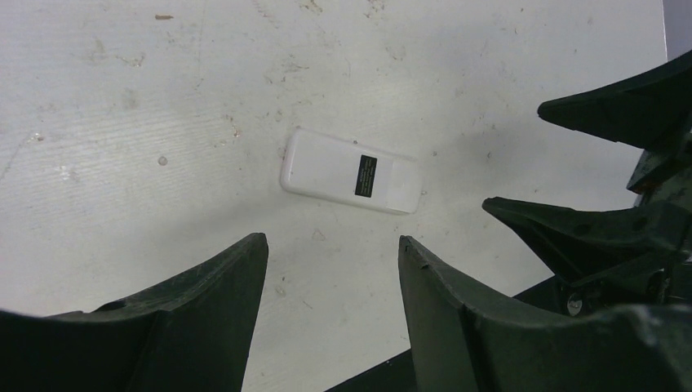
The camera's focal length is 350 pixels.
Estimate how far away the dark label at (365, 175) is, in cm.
32.4
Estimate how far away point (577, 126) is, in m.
0.274
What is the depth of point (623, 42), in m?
0.507
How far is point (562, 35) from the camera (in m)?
0.454
